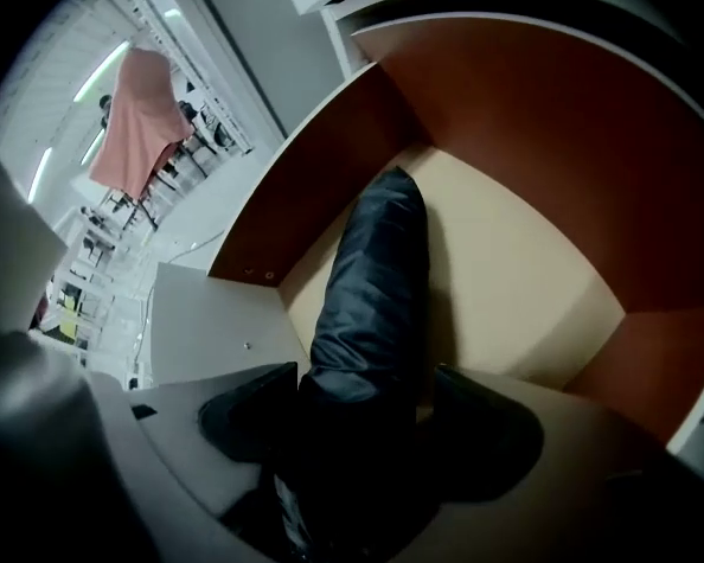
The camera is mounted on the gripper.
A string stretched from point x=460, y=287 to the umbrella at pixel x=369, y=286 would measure 78 mm.
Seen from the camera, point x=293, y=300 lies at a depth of 225 mm.
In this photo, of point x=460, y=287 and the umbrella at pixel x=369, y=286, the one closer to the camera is the umbrella at pixel x=369, y=286.
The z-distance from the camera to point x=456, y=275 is 132 mm.
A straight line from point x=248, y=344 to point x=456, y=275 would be 193 mm long.
